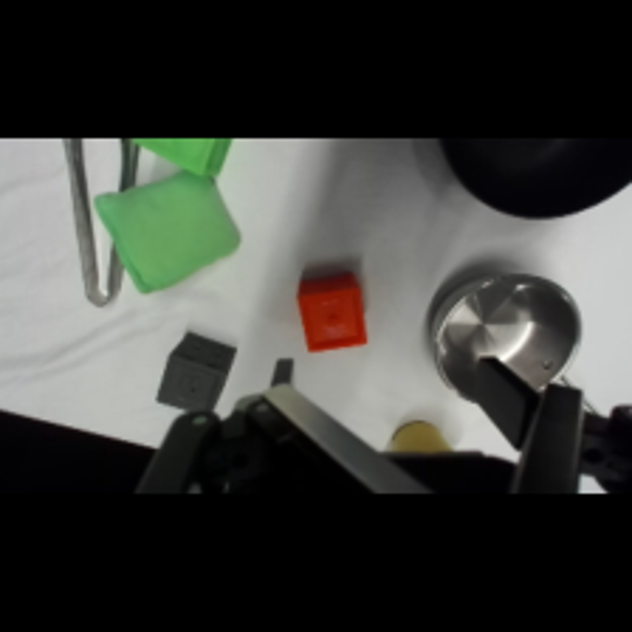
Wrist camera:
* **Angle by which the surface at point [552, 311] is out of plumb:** 18°
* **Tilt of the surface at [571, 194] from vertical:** 24°
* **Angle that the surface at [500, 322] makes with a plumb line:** 88°
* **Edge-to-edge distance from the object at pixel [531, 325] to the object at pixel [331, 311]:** 6 centimeters
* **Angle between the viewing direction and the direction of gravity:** 21°
